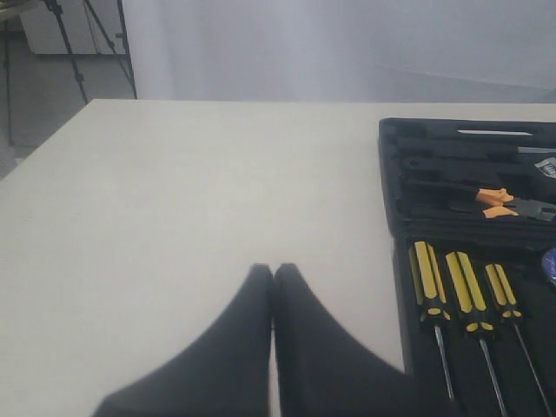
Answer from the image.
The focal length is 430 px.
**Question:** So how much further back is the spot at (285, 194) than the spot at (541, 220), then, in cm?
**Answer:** 8.3 cm

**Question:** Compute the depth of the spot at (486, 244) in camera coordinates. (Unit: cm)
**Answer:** 36.5 cm

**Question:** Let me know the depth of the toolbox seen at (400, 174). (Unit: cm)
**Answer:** 45.9 cm

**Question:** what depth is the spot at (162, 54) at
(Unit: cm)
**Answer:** 84.3 cm

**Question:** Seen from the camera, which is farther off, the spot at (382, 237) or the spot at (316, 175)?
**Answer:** the spot at (316, 175)

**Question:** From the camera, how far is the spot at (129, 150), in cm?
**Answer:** 55.7 cm

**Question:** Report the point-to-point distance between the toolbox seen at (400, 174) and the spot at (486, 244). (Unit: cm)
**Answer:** 12.2 cm

